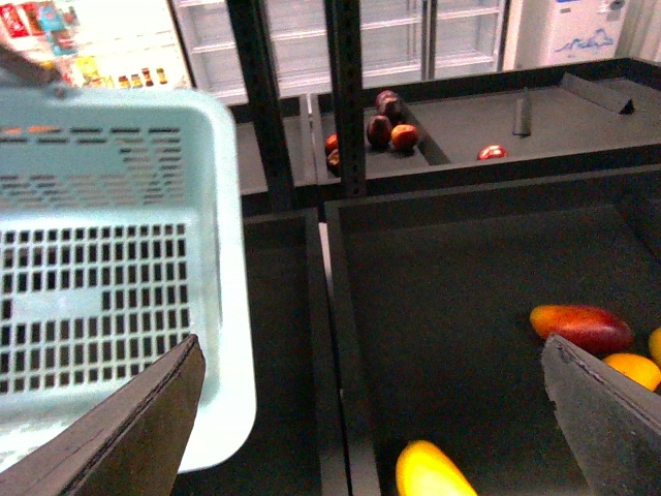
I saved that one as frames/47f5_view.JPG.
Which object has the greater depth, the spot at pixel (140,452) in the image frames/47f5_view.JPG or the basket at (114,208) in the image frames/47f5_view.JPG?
The basket at (114,208) in the image frames/47f5_view.JPG.
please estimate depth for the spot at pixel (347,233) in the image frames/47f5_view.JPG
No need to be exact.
33 inches.
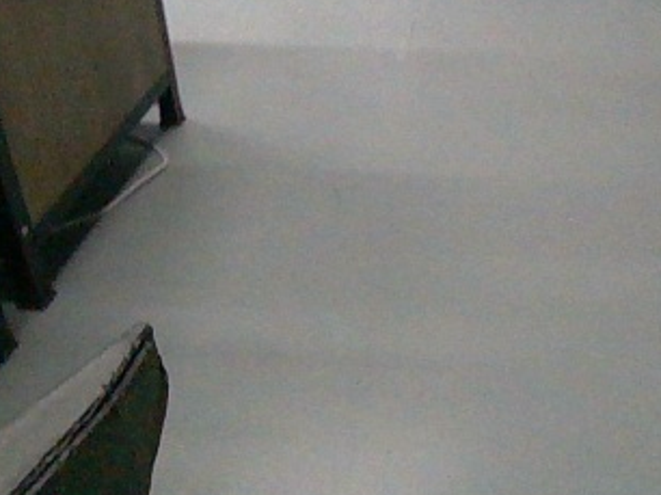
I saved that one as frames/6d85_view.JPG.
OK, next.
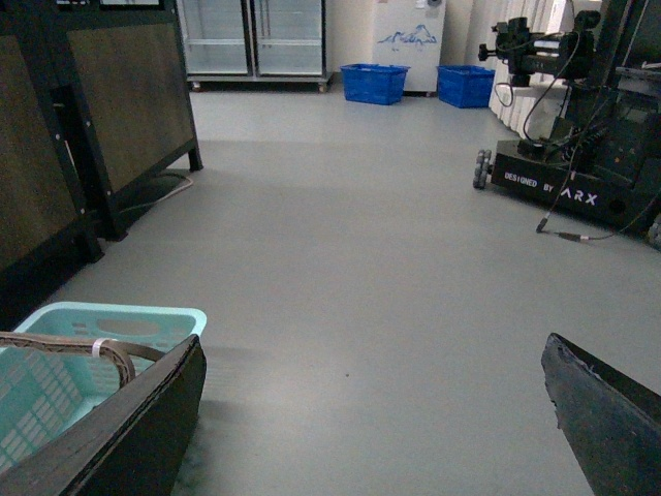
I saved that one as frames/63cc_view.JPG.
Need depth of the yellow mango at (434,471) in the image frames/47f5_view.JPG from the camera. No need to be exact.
16 inches.
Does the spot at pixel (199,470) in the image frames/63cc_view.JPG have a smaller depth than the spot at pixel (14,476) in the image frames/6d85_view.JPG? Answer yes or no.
No.
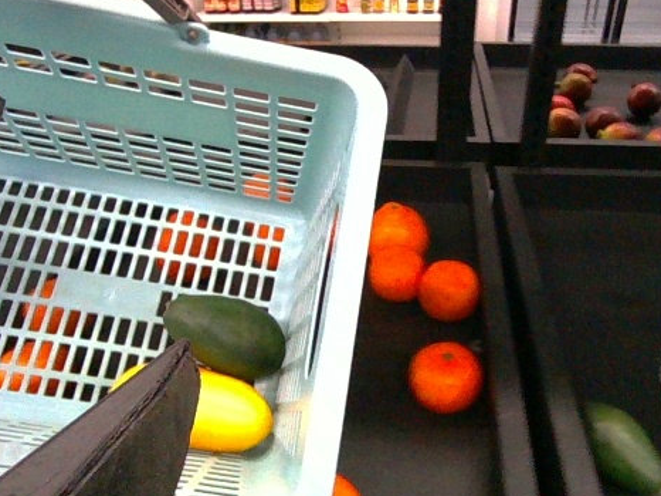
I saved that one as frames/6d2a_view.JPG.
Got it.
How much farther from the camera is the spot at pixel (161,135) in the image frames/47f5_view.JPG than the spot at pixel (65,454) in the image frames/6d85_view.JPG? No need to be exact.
11 inches.
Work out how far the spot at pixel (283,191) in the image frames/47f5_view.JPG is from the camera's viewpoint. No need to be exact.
33 inches.
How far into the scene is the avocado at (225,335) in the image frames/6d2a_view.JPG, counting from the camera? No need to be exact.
17 inches.
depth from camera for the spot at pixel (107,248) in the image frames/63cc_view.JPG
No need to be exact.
48 inches.
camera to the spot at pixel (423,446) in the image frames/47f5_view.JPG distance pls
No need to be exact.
17 inches.
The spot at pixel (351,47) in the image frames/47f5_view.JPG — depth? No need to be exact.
27 inches.
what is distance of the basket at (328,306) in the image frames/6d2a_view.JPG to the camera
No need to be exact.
12 inches.
